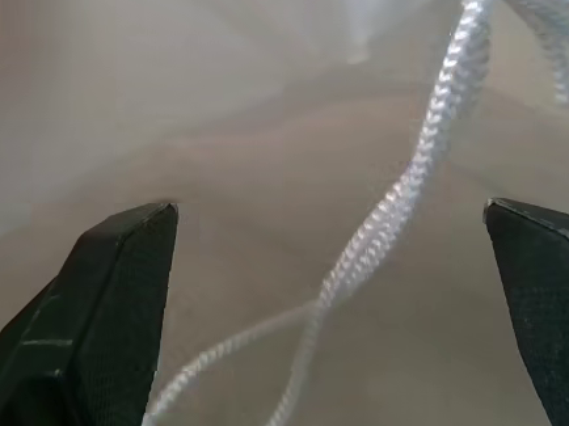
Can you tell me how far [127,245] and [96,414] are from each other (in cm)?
2.3

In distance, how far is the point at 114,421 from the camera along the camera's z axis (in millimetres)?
70

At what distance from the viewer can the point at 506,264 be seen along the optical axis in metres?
0.096

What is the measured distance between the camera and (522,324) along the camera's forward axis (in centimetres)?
9.0

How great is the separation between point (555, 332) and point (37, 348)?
0.233 feet

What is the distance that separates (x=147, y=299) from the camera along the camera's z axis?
8.3cm

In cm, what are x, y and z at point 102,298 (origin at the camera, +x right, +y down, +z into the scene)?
(-2.3, 1.1, 6.6)

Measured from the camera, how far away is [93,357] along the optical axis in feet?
0.206

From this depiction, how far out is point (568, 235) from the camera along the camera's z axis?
77mm

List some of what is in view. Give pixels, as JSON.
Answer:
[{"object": "white braided cord", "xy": [414, 182]}]

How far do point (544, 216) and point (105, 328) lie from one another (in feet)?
0.229

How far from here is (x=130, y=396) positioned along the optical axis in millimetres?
75

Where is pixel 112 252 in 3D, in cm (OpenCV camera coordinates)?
(-2.4, 0.6, 7.3)

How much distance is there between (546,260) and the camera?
0.080 m
